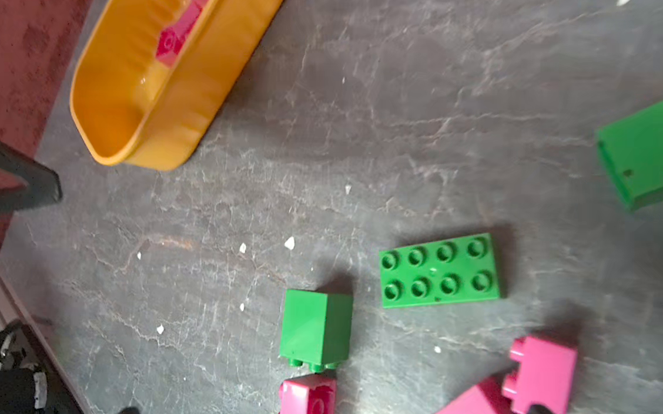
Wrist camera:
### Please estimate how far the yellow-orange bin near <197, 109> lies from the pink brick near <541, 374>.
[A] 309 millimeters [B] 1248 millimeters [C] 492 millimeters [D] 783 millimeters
A

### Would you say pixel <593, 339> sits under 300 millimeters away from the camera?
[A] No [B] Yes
B

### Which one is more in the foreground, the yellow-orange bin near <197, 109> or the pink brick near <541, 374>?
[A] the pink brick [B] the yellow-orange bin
A

